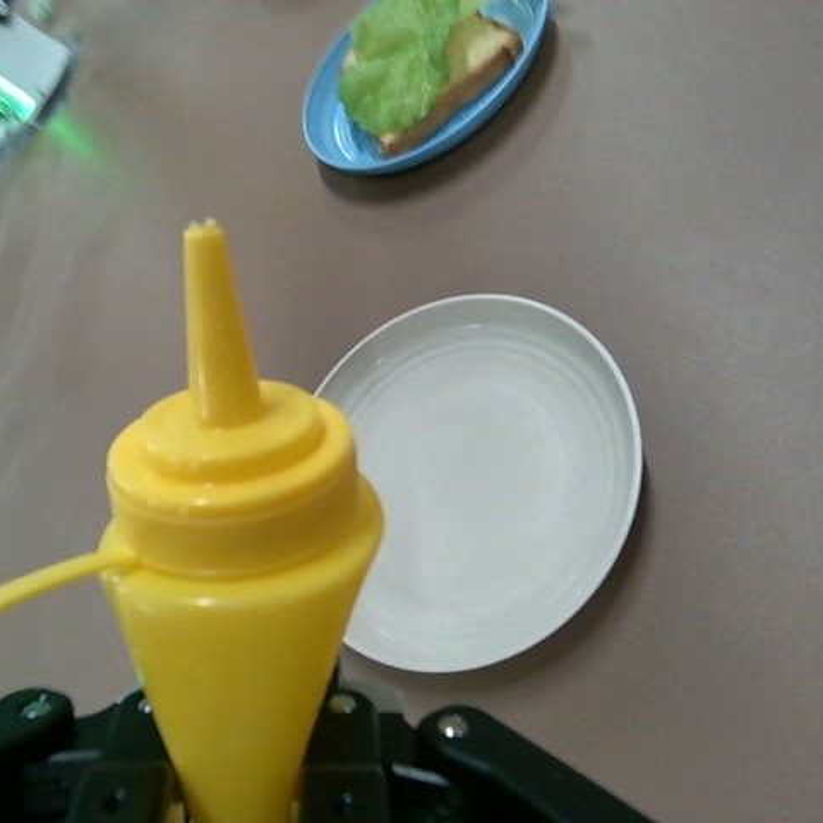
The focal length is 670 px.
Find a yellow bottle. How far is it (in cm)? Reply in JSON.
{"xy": [247, 515], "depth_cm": 9.3}
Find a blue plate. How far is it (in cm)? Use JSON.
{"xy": [338, 141], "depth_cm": 51.1}
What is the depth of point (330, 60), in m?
0.542
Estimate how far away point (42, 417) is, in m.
0.634
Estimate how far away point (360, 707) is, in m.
0.116
